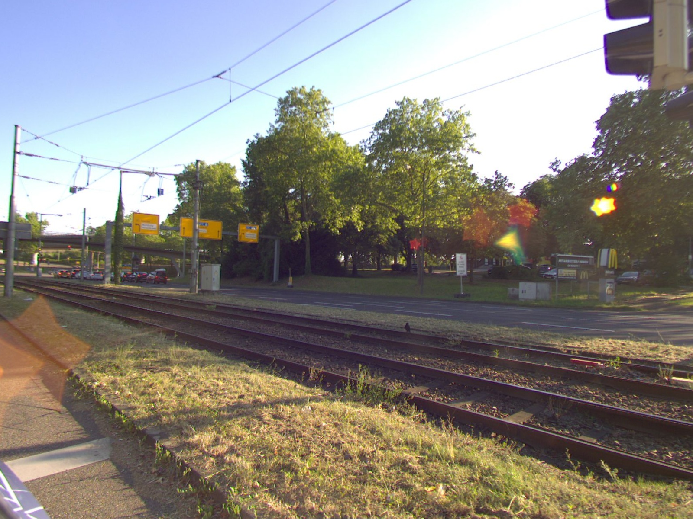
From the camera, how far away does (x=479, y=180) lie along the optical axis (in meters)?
35.0

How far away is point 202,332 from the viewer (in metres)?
11.6

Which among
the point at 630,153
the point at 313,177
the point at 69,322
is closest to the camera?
the point at 69,322

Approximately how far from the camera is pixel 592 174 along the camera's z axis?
35.4m

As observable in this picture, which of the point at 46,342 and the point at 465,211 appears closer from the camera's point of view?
the point at 46,342

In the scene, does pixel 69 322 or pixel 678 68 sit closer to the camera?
pixel 678 68

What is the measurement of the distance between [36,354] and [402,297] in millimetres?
28809

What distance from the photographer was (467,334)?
11354 millimetres

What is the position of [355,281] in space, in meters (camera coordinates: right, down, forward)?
(0.94, 2.32, 46.40)

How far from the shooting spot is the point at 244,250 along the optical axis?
63.6m

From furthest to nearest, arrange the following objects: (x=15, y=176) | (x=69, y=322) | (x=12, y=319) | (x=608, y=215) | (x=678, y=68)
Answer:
1. (x=608, y=215)
2. (x=15, y=176)
3. (x=12, y=319)
4. (x=69, y=322)
5. (x=678, y=68)

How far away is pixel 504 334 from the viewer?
10.9 metres

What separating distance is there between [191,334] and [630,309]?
933 inches

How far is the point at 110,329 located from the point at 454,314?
543 inches

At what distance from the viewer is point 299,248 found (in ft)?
184

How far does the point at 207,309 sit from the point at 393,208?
2412 cm

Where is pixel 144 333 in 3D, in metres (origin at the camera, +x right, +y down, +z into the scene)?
(-4.93, 1.75, 10.49)

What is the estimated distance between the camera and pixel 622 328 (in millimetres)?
14426

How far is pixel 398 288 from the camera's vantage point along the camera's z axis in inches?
1579

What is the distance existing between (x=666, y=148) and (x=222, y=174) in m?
65.3

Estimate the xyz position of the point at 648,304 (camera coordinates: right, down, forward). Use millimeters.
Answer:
(18484, 2700, 26695)

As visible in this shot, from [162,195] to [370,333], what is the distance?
16.4m

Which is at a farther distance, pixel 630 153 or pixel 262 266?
pixel 262 266
